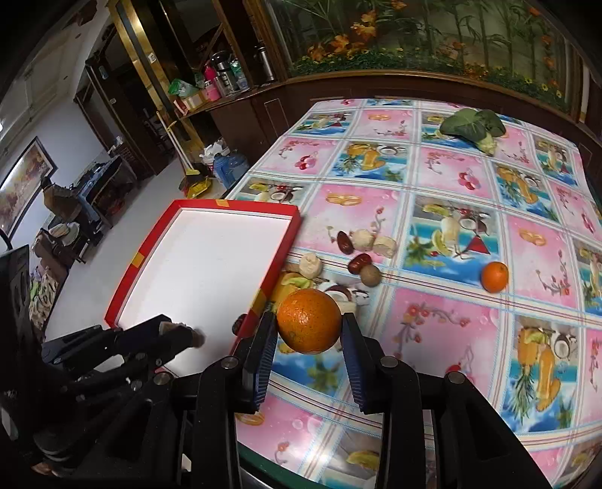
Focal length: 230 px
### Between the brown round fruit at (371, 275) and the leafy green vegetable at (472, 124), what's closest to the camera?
The brown round fruit.

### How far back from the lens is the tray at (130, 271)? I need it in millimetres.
316 mm.

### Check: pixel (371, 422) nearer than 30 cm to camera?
Yes.

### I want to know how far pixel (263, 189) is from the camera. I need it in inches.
15.5 in.

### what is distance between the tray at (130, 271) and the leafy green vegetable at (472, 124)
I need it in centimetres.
69.0 cm.

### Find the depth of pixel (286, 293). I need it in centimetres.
26.6 cm.

